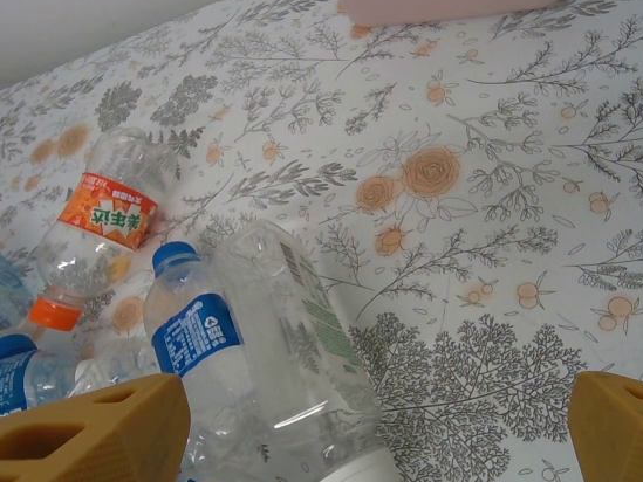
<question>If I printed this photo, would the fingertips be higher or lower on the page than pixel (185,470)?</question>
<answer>Higher.</answer>
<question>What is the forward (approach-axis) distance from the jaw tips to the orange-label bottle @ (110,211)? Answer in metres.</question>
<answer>0.239 metres.</answer>
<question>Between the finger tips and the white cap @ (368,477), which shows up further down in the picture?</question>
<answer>The white cap @ (368,477).</answer>
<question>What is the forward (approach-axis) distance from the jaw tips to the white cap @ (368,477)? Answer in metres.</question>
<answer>0.068 metres.</answer>
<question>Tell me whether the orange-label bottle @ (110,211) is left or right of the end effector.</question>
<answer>Left.</answer>
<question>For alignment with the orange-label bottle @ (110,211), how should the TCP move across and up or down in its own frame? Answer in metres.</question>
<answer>0.196 metres left, then 0.066 metres down.</answer>
